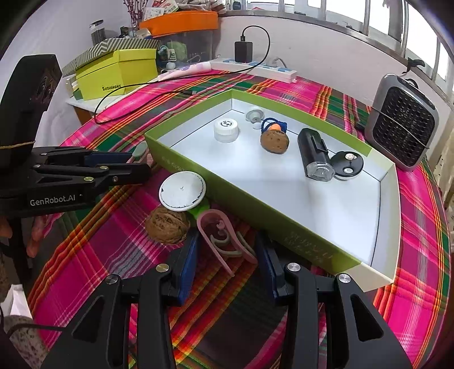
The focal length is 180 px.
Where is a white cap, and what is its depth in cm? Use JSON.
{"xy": [226, 127], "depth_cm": 18.1}
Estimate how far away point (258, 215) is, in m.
0.113
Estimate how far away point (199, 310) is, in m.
0.096
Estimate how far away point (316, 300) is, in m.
0.054
